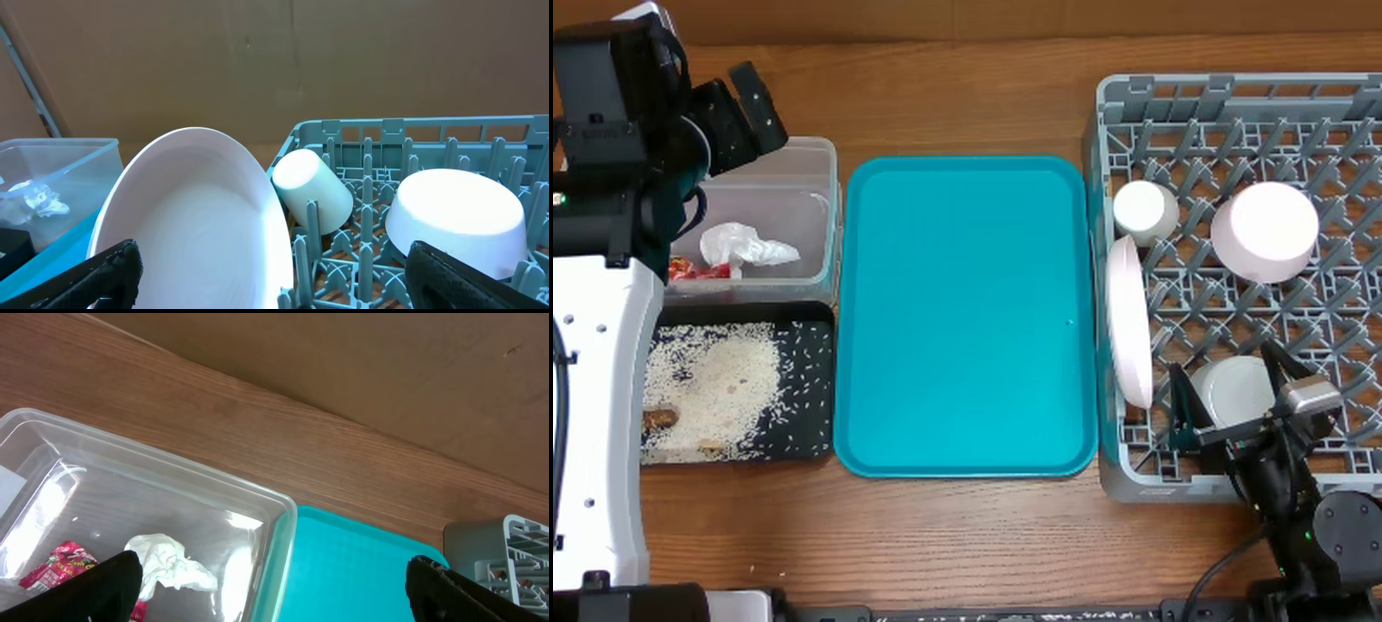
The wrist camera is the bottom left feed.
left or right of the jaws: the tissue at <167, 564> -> Left
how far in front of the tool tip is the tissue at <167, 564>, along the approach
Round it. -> About 16 centimeters
